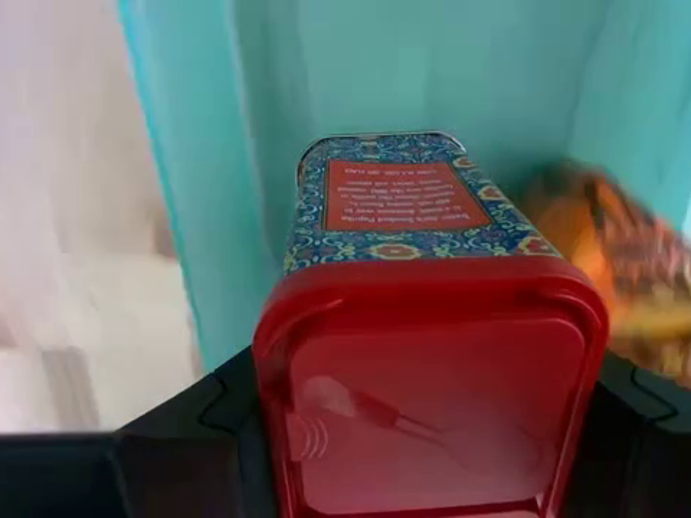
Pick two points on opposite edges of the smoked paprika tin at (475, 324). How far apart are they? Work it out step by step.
Physical size ≈ 4.6 cm
Endpoints: (259, 324), (606, 324)
Size in the image = 606 - 259 = 347 px
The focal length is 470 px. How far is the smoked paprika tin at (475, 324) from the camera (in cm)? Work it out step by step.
Distance from the camera = focal length × physical size / size in the image = 470 × 4.6 / 347 = 6.2 cm
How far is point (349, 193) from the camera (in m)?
0.093
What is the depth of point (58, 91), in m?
0.153
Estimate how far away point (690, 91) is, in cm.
16.9
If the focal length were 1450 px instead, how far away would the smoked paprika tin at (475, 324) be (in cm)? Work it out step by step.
Distance from the camera = focal length × physical size / size in the image = 1450 × 4.6 / 347 = 19.2 cm
